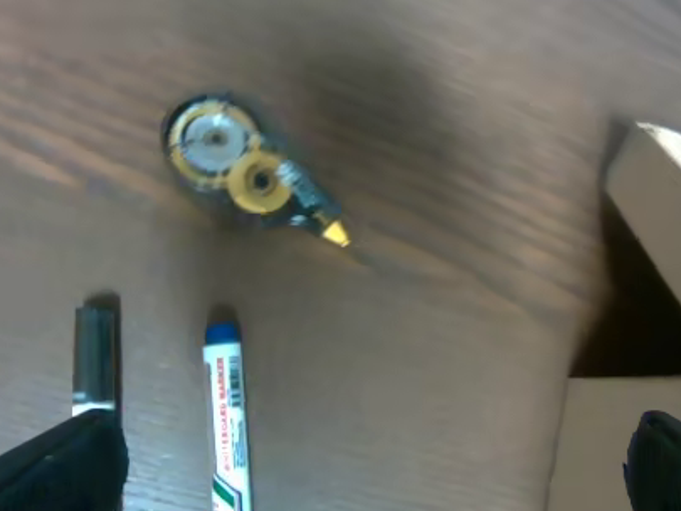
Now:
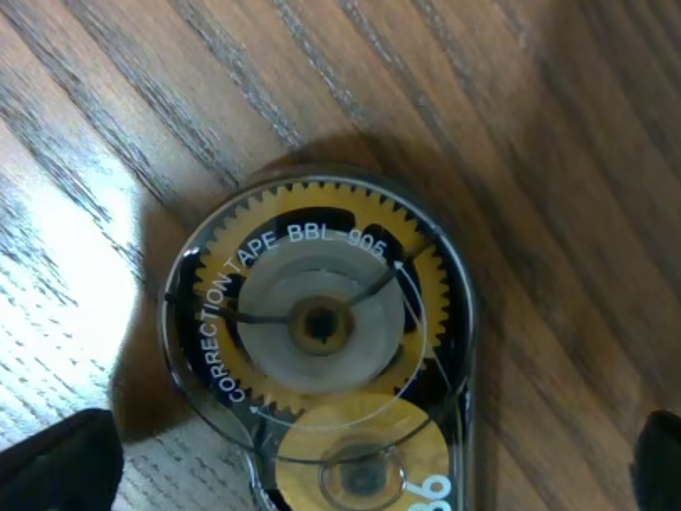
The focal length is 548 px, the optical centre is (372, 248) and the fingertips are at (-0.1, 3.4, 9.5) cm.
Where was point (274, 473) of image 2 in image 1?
[227, 189]
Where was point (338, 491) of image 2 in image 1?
[253, 188]
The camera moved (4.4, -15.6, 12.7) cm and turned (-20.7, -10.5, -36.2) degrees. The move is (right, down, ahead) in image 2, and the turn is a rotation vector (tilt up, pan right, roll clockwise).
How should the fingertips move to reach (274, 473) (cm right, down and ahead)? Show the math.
In image 1: (227, 189)
Lens distortion: small
Without the rotation = (227, 189) rotated by (20.7, 10.5, 36.2) degrees = (448, -66)
Parallax in y = -66 - 473 = -539 px
Pixels from centre = -66 - 248 = -314 px
Depth = (focal length * move down - pixels from centre * move ahead) / parallax = (548 * (-15.6) - (-314) * 12.7) / (-539) = (-8548.8 - (-3987.8)) / (-539) = -4561 / (-539) = 8.5 cm
Right of the camera = (x - centre x) * depth / focal length = (274 - 372) * 8.5 / 548 = -1.5 cm
Down from the camera = (y - centre y) * depth / focal length = (473 - 248) * 8.5 / 548 = 3.5 cm
From the fingertips = (right, down, depth) - fingertips = (-1.5, 3.5, 8.5) - (-0.1, 3.4, 9.5) = (-1.4, 0.1, -1.0) cm
Between the fingers? yes
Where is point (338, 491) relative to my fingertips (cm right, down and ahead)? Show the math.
In image 1: (253, 188)
Lens distortion: small
Without the rotation = (253, 188) rotated by (20.7, 10.5, 36.2) degrees = (472, -51)
Parallax in y = -51 - 491 = -542 px
Pixels from centre = -51 - 248 = -299 px
Depth = (focal length * move down - pixels from centre * move ahead) / parallax = (548 * (-15.6) - (-299) * 12.7) / (-542) = (-8548.8 - (-3797.3)) / (-542) = -4751.5 / (-542) = 8.8 cm
Right of the camera = (x - centre x) * depth / focal length = (338 - 372) * 8.8 / 548 = -0.5 cm
Down from the camera = (y - centre y) * depth / focal length = (491 - 248) * 8.8 / 548 = 3.9 cm
From the fingertips = (right, down, depth) - fingertips = (-0.5, 3.9, 8.8) - (-0.1, 3.4, 9.5) = (-0.4, 0.5, -0.7) cm
Between the fingers? yes
